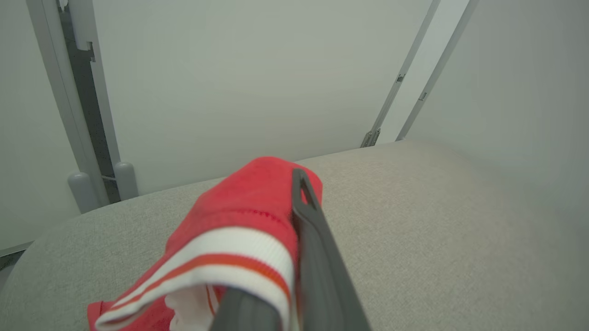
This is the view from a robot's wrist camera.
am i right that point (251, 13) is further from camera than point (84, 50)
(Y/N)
Y

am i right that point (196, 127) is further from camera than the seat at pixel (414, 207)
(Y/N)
Y

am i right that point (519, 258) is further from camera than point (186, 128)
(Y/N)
N

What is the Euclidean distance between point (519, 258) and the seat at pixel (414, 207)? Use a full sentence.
The distance of point (519, 258) from the seat at pixel (414, 207) is about 189 millimetres.

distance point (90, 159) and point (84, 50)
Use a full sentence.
The Euclidean distance from point (90, 159) to point (84, 50) measures 222 millimetres.

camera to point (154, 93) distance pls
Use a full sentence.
The range from the camera to point (154, 93) is 467 millimetres.

